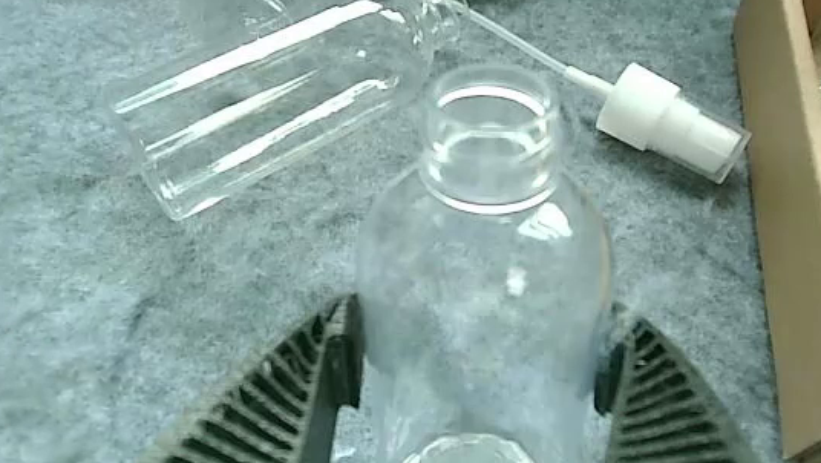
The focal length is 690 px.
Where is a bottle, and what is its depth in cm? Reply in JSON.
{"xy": [484, 256], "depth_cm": 11.1}
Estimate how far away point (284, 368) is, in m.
0.11
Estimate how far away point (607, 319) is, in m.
0.12
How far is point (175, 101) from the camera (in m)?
0.21
